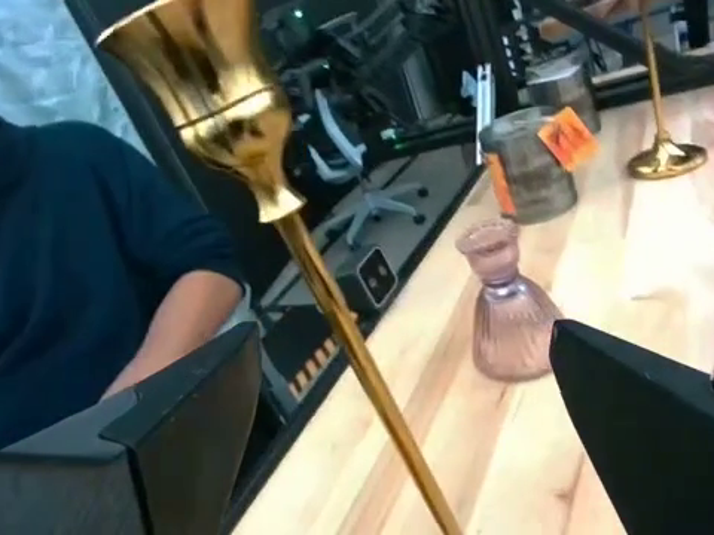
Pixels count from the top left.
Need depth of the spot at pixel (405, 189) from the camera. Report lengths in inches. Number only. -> 127.5
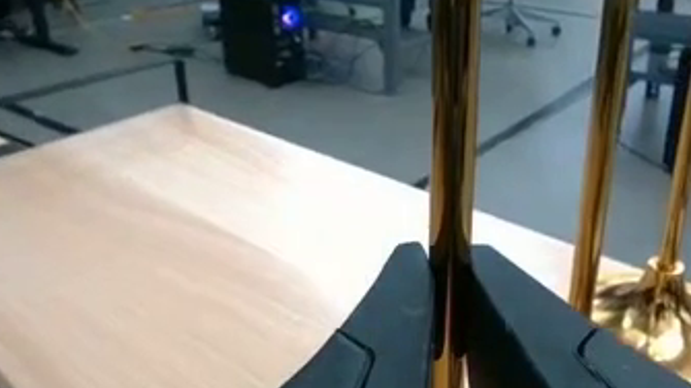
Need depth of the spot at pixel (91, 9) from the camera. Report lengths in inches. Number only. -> 193.9
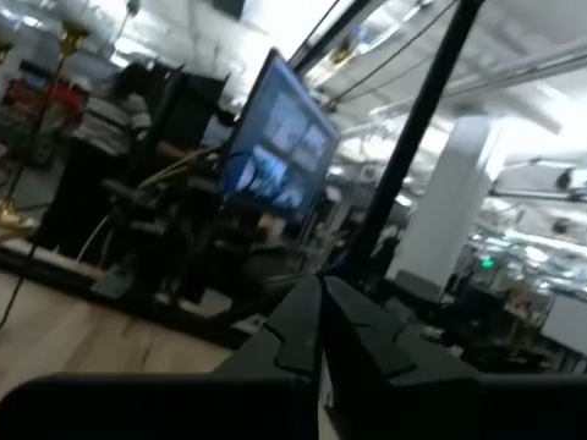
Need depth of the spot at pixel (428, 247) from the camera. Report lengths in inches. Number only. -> 141.0
